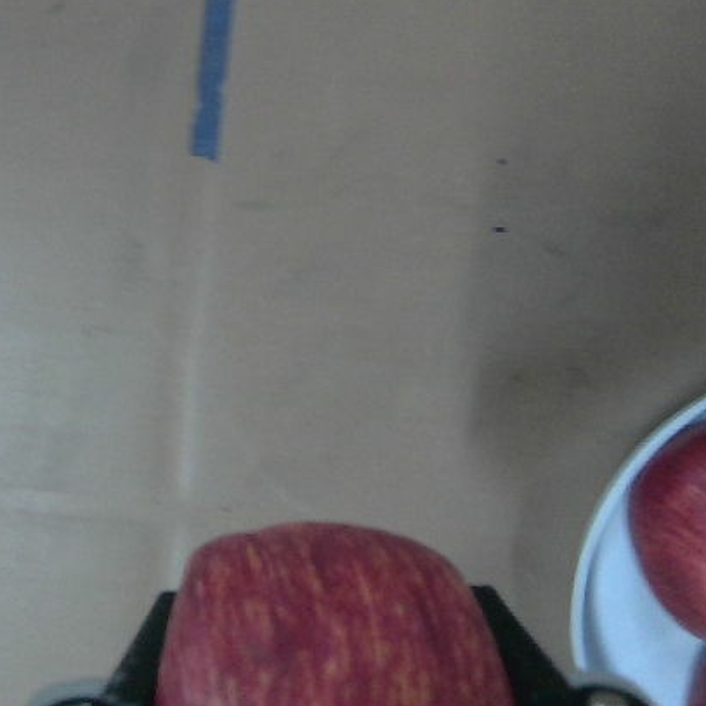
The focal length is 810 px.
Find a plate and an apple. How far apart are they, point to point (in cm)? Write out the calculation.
Plate: at (628, 640), depth ≈ 25.9 cm
Apple: at (320, 637), depth ≈ 12.3 cm
Offset across the image ≈ 12.1 cm
Depth offset = 25.9 - 12.3 = 13.6 cm
Distance = sqrt(offset across the image^2 + depth offset^2) = sqrt(12.1^2 + 13.6^2) = 18.2 cm
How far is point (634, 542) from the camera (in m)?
0.25
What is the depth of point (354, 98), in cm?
27.2
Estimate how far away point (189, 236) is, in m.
0.28
